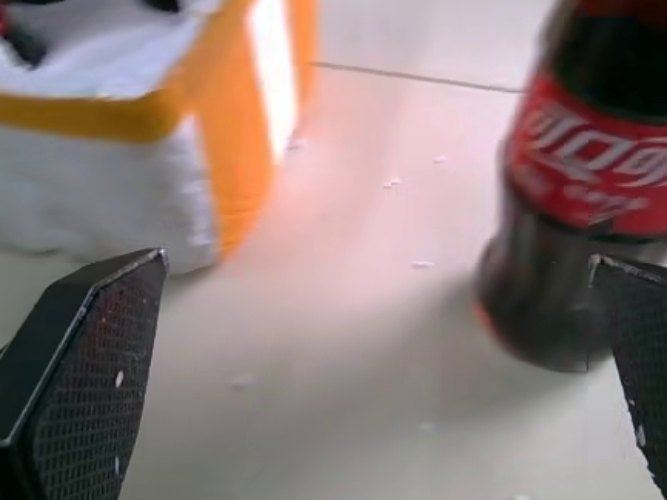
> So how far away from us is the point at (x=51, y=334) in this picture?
Roughly 66 millimeters from the viewpoint.
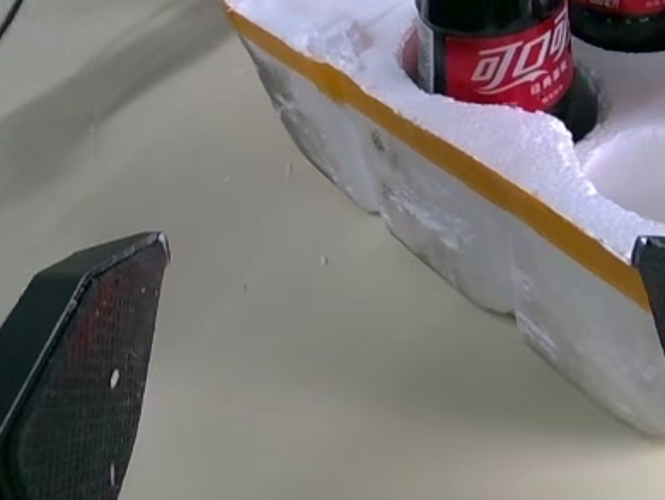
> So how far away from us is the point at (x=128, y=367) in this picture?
Roughly 84 millimeters from the viewpoint.
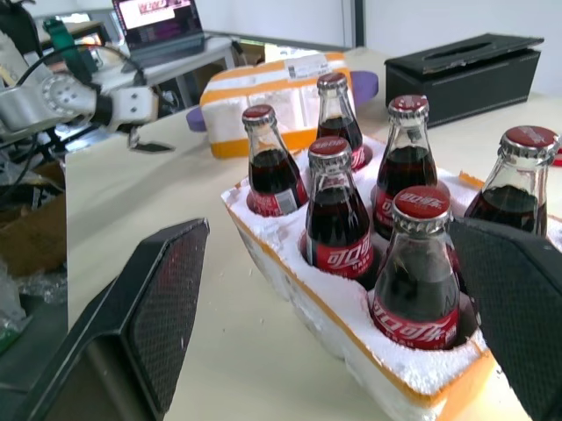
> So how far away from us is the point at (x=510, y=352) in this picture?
Roughly 73 millimeters from the viewpoint.
